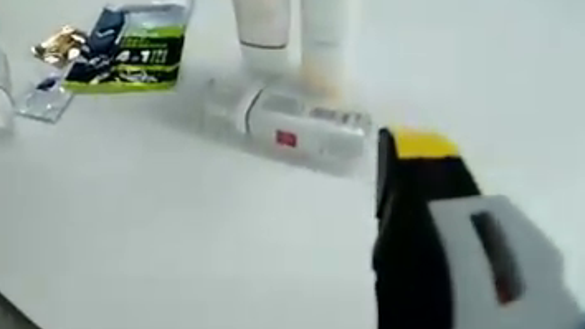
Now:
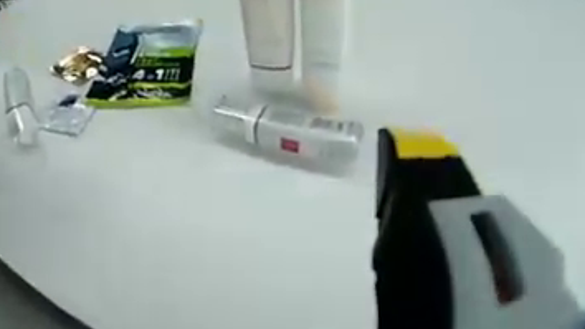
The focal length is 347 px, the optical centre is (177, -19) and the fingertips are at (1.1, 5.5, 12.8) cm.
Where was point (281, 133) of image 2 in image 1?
[276, 125]
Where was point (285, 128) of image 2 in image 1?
[281, 118]
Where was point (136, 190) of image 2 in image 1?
[112, 185]
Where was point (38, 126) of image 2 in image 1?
[14, 111]
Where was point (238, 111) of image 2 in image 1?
[229, 98]
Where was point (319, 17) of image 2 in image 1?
out of view
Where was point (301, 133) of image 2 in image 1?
[299, 124]
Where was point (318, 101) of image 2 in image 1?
[314, 85]
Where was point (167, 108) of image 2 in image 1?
[152, 93]
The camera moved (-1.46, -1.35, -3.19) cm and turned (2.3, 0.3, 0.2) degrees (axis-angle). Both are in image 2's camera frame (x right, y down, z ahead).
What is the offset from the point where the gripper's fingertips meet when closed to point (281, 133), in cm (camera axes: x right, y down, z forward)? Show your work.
Match in image 1: (276, 125)
Lens distortion: too large to triangulate
Depth ≈ 23.4 cm
Right of the camera ≈ 7.8 cm
Down from the camera ≈ 11.4 cm
Offset = (right, down, depth) - fingertips = (7.8, 11.4, 23.4) - (1.1, 5.5, 12.8) = (6.7, 5.9, 10.6) cm
Is that point where the fingertips would close? no
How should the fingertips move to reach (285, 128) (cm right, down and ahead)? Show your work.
Match in image 1: (281, 118)
Lens distortion: too large to triangulate
Depth ≈ 23.4 cm
Right of the camera ≈ 8.1 cm
Down from the camera ≈ 11.0 cm
Offset = (right, down, depth) - fingertips = (8.1, 11.0, 23.4) - (1.1, 5.5, 12.8) = (7.0, 5.5, 10.6) cm
Is that point where the fingertips would close? no
